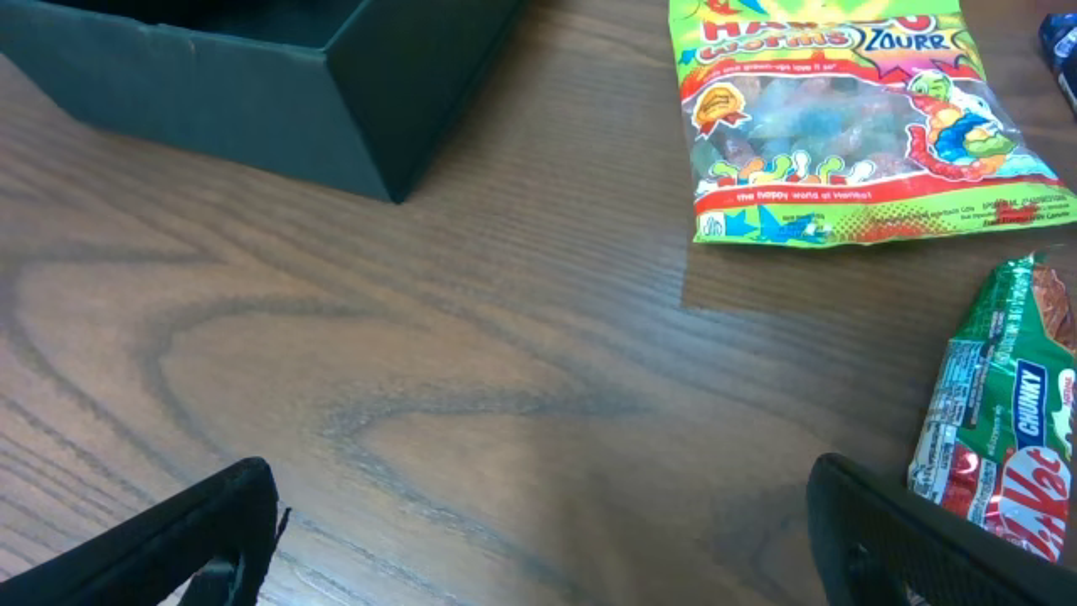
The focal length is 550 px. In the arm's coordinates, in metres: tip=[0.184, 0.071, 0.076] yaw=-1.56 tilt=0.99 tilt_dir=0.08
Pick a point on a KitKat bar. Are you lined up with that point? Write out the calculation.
KitKat bar: at (988, 468)
Going straight down, the gripper lands at: (560, 562)
Error right in the image: about 0.124 m
Error up in the image: about 0.022 m
Image right, in the arm's axes = (cos(yaw), sin(yaw)) = (cos(-1.56), sin(-1.56)) = (0.011, -1.000)
Image up, in the arm's axes = (-sin(yaw), cos(yaw)) = (1.000, 0.011)
Move = error right * image right + error up * image up = 0.124 * (0.011, -1.000) + 0.022 * (1.000, 0.011) = (0.023, -0.124) m
New position = tip + move = (0.184, 0.071) + (0.023, -0.124) = (0.207, -0.053) m
Length of the move = sqrt(0.023^2 + (-0.124)^2) = 0.126 m
Lined up (within 0.02 m)? 0.126 >= 0.02, so no
